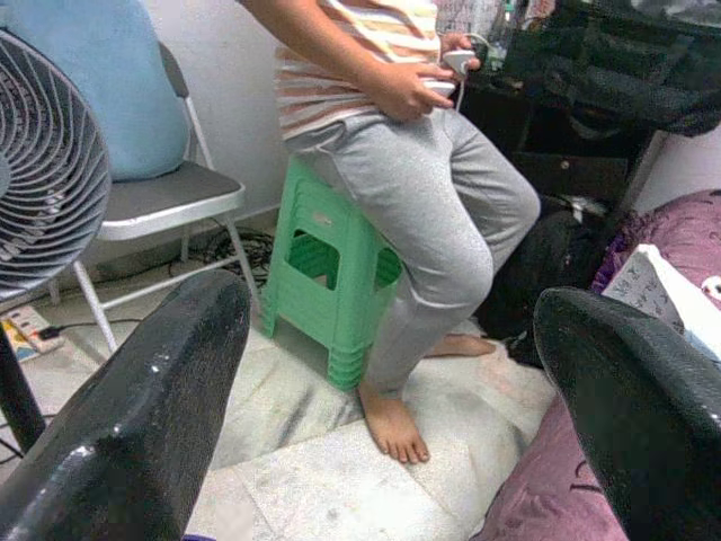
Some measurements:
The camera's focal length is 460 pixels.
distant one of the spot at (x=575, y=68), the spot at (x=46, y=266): spot at (x=575, y=68)
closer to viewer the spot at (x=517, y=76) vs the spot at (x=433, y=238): spot at (x=433, y=238)
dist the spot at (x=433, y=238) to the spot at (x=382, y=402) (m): 0.433
